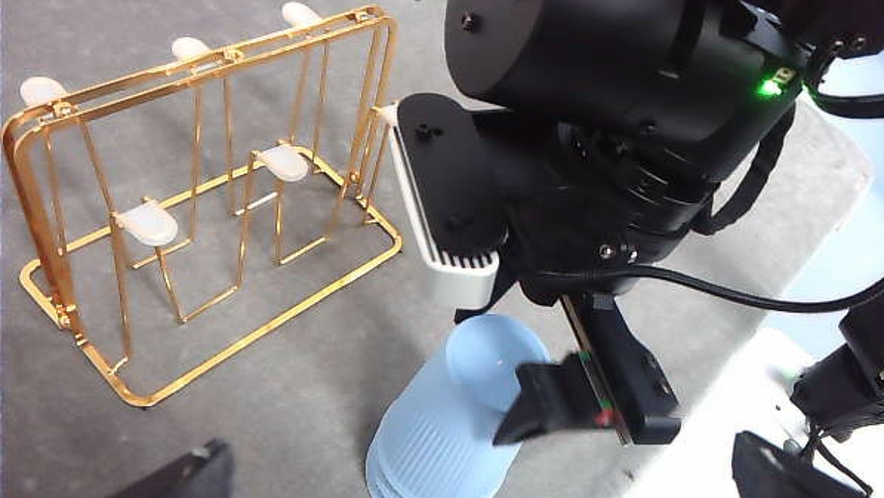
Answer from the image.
lateral move to align with the outer cup	Left 2.7 centimeters
end effector to the outer cup axial	20.2 centimeters
